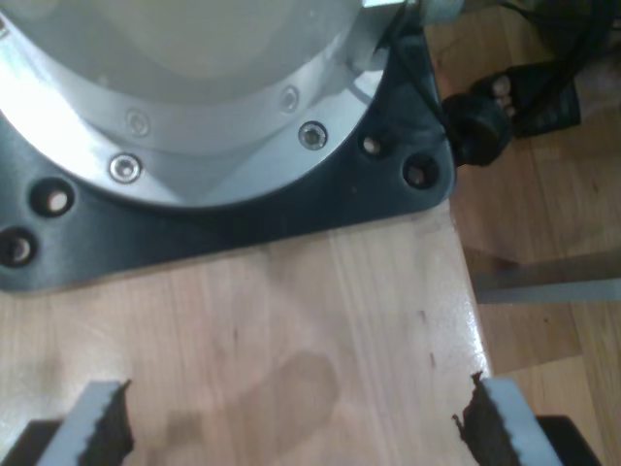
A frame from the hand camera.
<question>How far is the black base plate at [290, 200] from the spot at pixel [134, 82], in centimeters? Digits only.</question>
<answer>7.6</answer>
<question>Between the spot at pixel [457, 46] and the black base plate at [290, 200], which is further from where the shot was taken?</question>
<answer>spot at pixel [457, 46]</answer>
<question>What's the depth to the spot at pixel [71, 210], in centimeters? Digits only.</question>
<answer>17.3</answer>
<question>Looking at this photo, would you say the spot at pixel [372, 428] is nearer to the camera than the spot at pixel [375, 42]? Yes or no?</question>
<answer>no</answer>
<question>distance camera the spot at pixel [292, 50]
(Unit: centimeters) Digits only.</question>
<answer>9.1</answer>
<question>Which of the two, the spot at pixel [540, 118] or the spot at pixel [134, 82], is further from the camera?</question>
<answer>spot at pixel [540, 118]</answer>
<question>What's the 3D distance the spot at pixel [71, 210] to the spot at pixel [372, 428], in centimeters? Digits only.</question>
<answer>11.2</answer>
